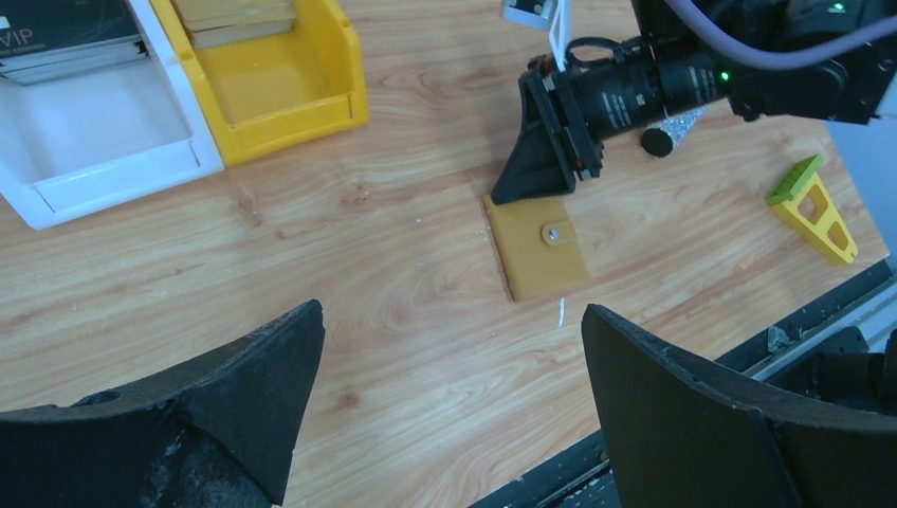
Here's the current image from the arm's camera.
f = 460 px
1. Which side edge, left or right, could the glittery silver tube reach only after the longer sideways trip?
[A] left
[B] right
[A]
2. Which way, left or right, should you tell someone standing behind the camera and facing the same way to turn so the glittery silver tube is straight ahead?
[A] right
[B] left
[A]
